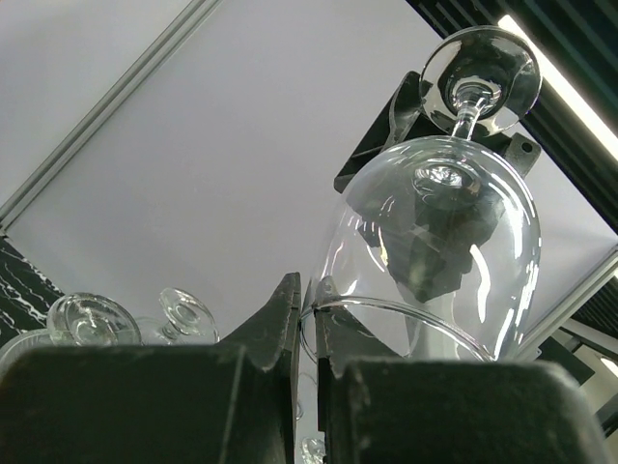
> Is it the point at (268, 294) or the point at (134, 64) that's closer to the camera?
The point at (268, 294).
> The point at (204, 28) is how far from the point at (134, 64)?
6.5 inches.
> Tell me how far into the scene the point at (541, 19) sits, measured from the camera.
77.3 inches.
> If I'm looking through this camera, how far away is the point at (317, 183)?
32.9 inches.
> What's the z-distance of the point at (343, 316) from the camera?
3.9 inches.
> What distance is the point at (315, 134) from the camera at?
32.5 inches.
